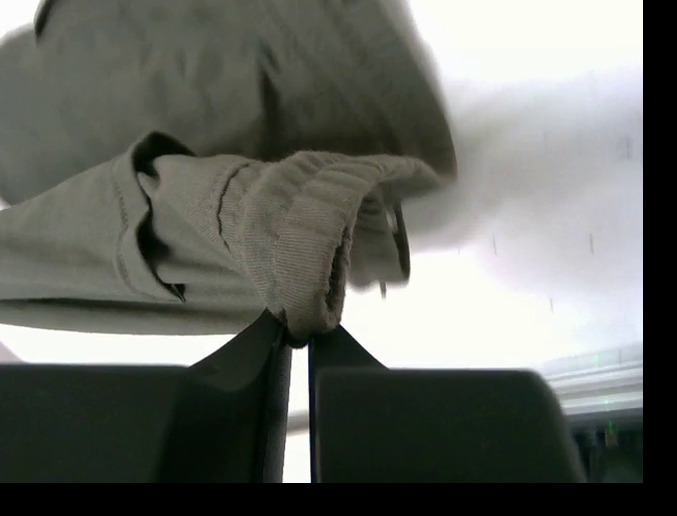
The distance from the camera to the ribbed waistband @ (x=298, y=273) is 11.1 cm.
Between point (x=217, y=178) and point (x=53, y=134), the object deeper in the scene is point (x=53, y=134).
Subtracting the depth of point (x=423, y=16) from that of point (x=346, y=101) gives 3.1 cm.
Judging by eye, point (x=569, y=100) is 19.6 cm from the camera.
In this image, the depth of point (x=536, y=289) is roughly 25.7 cm.
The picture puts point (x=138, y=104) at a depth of 28.0 cm.
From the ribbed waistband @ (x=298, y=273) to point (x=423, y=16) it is 15.9 cm.
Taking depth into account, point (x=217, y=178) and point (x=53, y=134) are 26.2 cm apart.
